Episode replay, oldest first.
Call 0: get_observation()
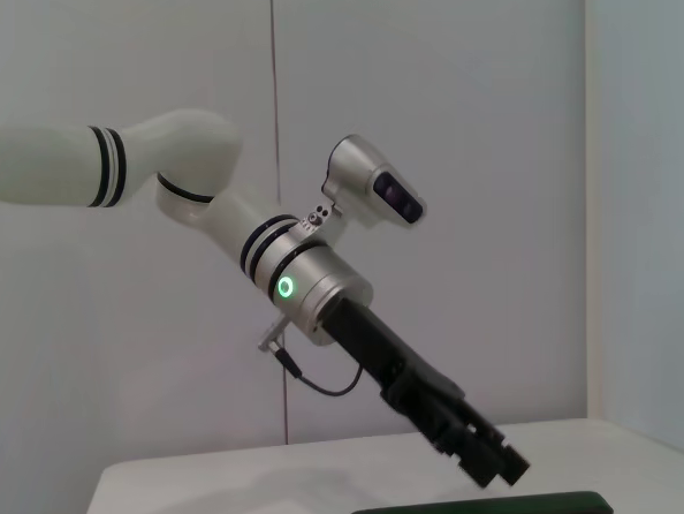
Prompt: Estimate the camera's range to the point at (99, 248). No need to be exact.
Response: 64 centimetres, roughly.

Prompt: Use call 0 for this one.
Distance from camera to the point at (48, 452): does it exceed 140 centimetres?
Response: No

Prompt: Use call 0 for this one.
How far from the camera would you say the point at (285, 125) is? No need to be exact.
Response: Looks like 66 centimetres.

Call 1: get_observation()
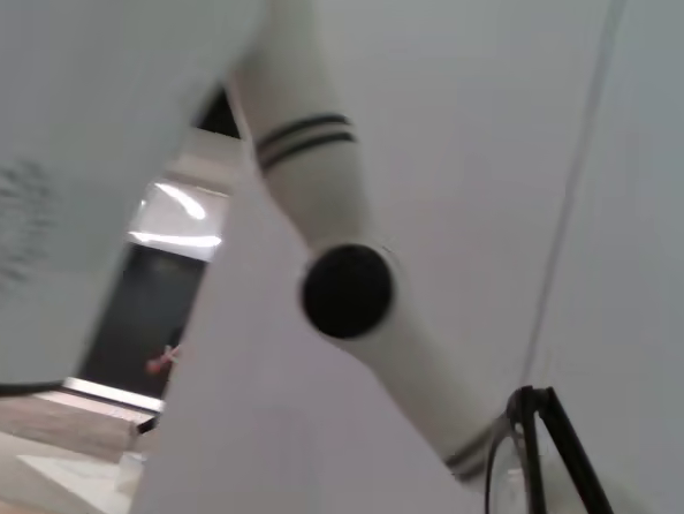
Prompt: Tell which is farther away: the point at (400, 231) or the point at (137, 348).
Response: The more distant is the point at (137, 348).

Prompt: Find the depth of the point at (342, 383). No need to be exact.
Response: Maybe 68 centimetres.

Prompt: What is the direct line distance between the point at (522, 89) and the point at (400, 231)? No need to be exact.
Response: They're about 21 centimetres apart.

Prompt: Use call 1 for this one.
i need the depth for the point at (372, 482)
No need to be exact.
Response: Depth: 66 centimetres.

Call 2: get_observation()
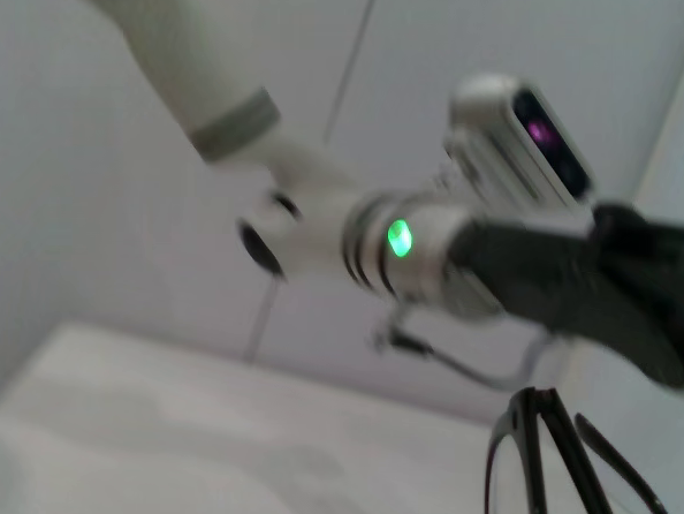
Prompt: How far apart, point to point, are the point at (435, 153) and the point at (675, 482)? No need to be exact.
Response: Estimated: 36 centimetres.

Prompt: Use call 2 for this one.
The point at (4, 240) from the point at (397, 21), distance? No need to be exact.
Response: About 40 centimetres apart.

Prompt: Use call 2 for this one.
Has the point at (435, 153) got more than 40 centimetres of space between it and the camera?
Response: Yes

